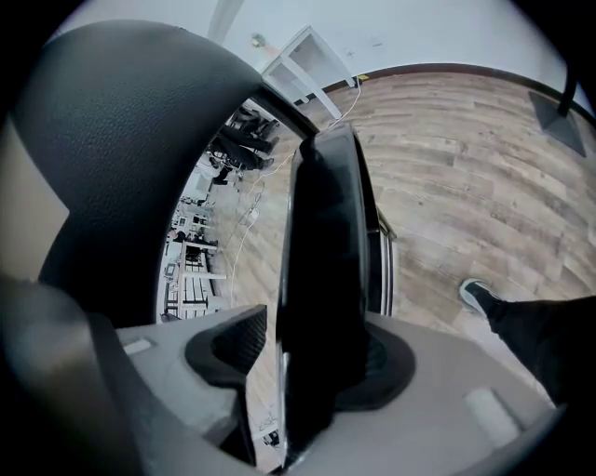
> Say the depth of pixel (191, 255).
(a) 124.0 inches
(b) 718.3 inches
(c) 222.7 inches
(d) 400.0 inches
a
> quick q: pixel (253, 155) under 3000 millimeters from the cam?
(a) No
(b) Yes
b
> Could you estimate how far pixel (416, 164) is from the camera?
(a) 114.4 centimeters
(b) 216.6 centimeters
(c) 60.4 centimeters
c
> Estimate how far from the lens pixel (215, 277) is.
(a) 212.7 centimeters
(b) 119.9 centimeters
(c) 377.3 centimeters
a
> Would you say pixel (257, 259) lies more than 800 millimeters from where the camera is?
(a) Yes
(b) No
a
